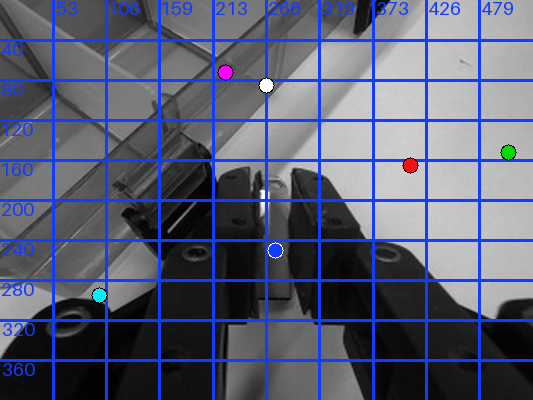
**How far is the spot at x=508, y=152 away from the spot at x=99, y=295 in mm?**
144

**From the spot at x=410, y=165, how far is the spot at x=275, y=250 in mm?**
62

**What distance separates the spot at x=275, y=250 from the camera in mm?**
94

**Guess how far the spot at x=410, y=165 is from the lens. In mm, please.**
127

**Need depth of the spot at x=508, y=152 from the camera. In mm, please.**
132

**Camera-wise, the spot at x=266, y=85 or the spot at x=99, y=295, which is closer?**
spot at x=99, y=295

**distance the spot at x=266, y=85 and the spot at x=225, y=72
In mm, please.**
34

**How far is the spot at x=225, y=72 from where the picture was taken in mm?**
92

